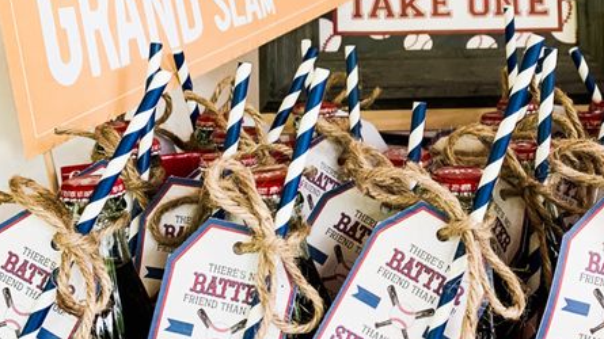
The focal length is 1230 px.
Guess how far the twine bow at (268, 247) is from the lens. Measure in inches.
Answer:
21.7 inches
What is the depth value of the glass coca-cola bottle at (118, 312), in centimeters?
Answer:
60.5 centimeters
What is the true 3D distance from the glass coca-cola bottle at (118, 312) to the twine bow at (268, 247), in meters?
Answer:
0.104 meters
